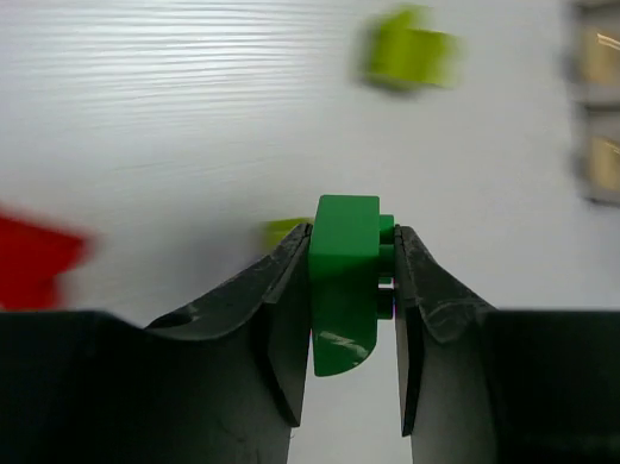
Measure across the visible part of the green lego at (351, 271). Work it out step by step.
Actual size ≈ 5.2 cm
Endpoints: (351, 195), (351, 368)
Apparent size = 368 − 195 = 173 px
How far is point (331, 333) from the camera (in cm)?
13.3
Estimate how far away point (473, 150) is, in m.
0.349
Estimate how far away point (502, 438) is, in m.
0.035
